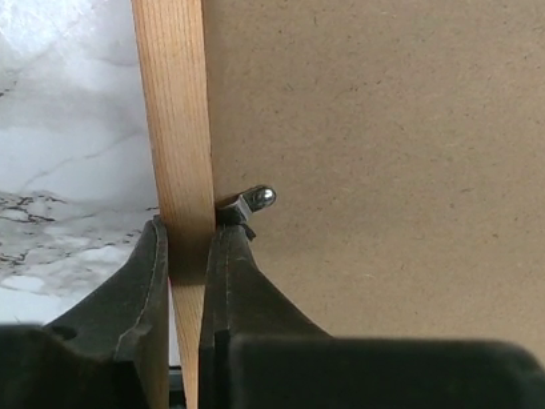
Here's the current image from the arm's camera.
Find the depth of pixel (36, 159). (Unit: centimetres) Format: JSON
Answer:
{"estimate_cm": 14.0}
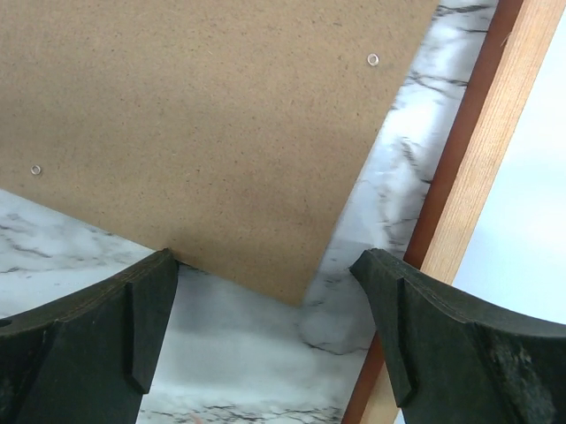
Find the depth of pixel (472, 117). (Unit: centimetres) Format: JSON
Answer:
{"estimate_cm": 12.8}
